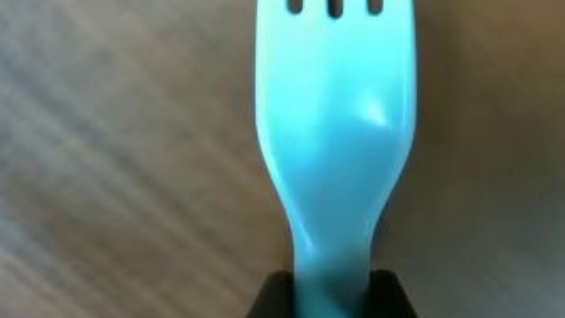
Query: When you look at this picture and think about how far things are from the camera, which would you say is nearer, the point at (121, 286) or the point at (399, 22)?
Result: The point at (399, 22).
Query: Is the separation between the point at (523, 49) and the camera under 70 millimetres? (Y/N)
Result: N.
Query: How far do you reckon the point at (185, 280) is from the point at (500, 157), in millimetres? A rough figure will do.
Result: 66 millimetres.
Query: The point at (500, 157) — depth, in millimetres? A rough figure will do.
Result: 104 millimetres.
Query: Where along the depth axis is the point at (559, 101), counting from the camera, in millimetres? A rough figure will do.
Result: 101 millimetres.
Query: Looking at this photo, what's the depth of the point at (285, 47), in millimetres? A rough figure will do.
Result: 90 millimetres.
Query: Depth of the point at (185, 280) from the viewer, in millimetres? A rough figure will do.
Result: 112 millimetres.
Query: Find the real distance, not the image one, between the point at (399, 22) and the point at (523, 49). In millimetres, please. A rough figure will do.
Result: 28 millimetres.
